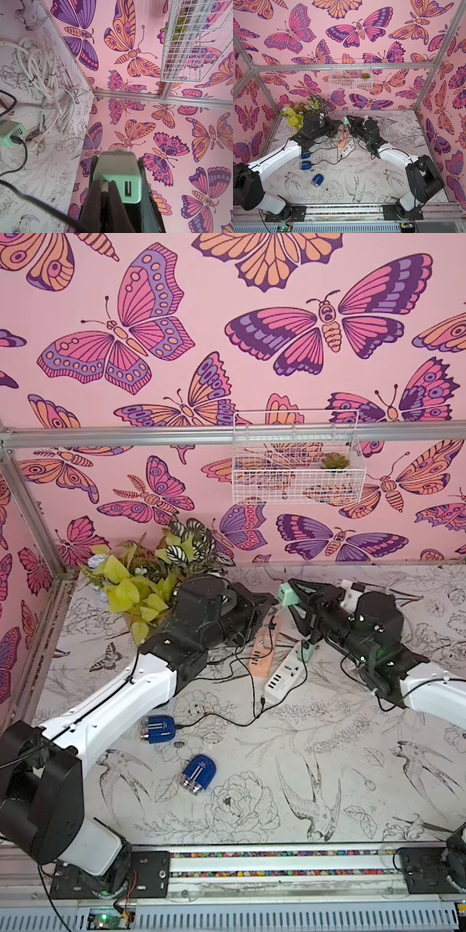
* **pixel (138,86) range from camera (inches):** 28
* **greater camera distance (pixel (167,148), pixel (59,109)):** pixel (167,148)
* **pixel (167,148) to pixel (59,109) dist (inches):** 22
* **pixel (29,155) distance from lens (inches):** 14
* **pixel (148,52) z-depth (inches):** 19
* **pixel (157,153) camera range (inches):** 27
